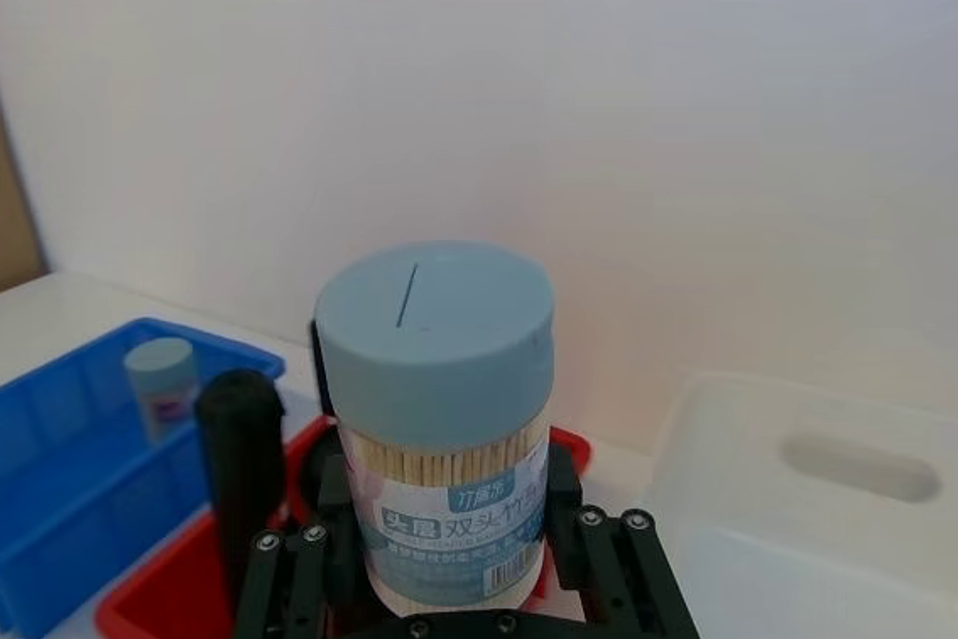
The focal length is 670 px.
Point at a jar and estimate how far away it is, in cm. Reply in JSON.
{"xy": [438, 418], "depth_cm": 11.6}
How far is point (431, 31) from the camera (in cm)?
48.1
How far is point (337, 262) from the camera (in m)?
0.615
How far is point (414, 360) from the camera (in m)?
0.112
